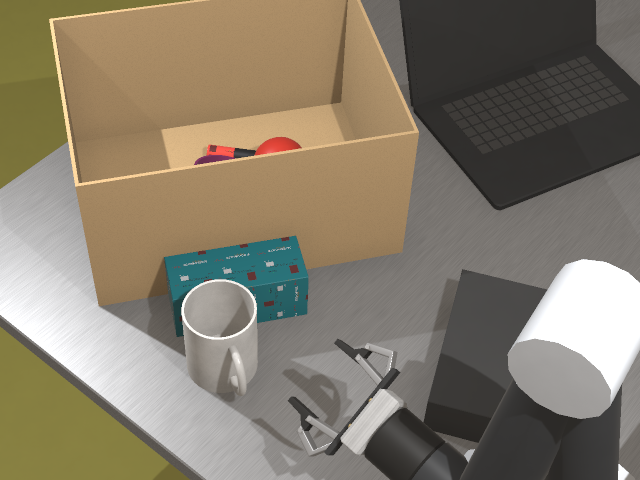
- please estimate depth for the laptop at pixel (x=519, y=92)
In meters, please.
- It's 1.66 m away.
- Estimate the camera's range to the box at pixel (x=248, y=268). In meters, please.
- About 1.34 m from the camera.
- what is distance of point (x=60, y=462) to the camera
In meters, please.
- The camera is 2.14 m from point (x=60, y=462).
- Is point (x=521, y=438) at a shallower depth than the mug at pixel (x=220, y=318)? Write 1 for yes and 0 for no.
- 1
